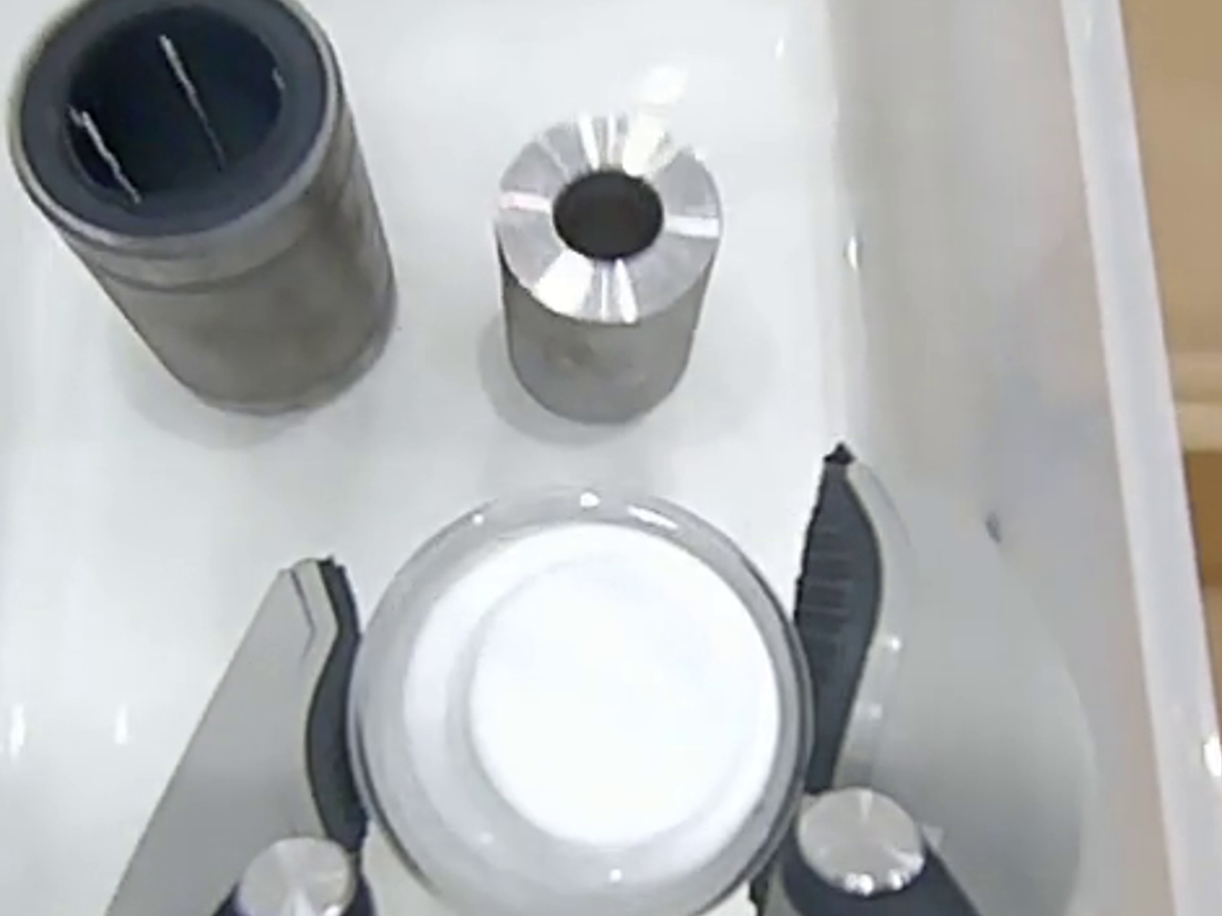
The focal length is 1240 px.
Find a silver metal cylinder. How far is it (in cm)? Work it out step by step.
Location: (185, 131)
Edges: (86, 2), (369, 360)
Apparent span = sqrt((369 - 86)^2 + (360 - 2)^2) = 456 px
Actual span ≈ 7.7 cm
Distance from the camera = focal length * actual span / apparent span = 1240 * 7.7 / 456 = 20.9 cm
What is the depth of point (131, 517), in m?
0.246
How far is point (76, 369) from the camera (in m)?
0.252
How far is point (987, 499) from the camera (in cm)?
20.0
